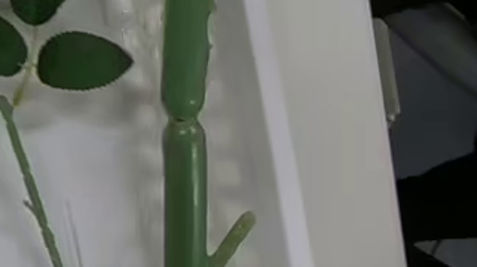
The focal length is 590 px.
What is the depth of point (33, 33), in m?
0.342
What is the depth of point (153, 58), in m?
0.383
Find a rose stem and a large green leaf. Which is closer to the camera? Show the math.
Rose stem: pixel (189, 214), depth ≈ 8.6 cm
Large green leaf: pixel (70, 58), depth ≈ 31.7 cm
Depths: 8.6 < 31.7
Answer: rose stem
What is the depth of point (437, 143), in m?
1.634
